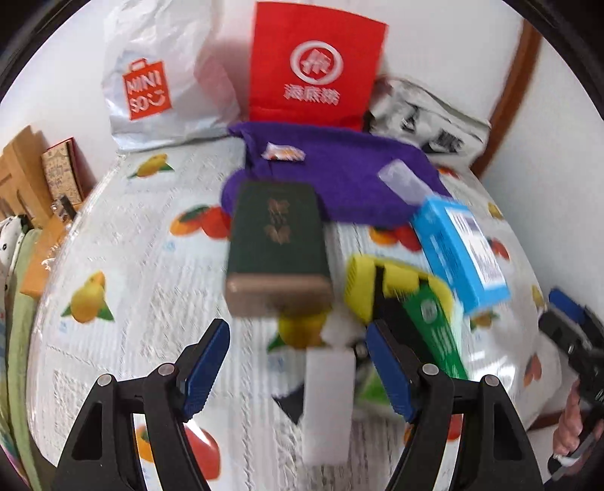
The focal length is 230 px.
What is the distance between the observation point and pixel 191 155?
0.33m

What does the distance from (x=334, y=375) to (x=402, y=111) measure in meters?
0.50

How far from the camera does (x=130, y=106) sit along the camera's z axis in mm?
237

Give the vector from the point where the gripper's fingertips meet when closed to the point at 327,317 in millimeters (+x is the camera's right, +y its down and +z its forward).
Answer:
(26, 12, 65)

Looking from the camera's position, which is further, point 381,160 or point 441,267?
point 381,160

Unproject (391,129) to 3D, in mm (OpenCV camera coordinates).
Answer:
(197, -282, 404)

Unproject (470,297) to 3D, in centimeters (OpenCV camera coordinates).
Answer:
(18.5, 3.8, 19.7)

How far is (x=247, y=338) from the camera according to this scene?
194mm

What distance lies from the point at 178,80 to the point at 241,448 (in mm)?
442

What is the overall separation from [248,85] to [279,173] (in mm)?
231

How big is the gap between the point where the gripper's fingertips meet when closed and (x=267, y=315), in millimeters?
72

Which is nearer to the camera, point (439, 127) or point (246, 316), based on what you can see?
point (246, 316)

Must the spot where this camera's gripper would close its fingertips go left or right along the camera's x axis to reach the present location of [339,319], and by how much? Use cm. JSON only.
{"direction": "right", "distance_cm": 3.5}

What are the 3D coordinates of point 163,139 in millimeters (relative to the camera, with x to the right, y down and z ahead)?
(-239, -218, 319)

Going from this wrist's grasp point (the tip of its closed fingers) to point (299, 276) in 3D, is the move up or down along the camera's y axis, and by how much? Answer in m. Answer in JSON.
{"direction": "up", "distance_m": 0.025}

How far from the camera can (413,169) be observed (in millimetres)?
381

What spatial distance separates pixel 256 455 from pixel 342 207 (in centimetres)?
26.6

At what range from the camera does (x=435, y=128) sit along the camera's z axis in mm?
374

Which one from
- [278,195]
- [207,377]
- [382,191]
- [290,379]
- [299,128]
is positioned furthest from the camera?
[299,128]

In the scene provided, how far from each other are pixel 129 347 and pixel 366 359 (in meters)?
0.22

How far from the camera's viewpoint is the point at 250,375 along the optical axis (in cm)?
17.5

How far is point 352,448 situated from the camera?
14.8 cm

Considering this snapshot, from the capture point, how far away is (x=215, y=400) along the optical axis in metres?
0.16

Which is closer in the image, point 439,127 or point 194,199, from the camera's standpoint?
point 194,199

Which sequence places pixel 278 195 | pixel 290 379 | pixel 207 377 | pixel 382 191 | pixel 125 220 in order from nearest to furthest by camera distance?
pixel 207 377 → pixel 290 379 → pixel 278 195 → pixel 125 220 → pixel 382 191

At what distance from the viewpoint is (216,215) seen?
0.26 meters

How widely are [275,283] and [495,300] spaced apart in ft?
0.80
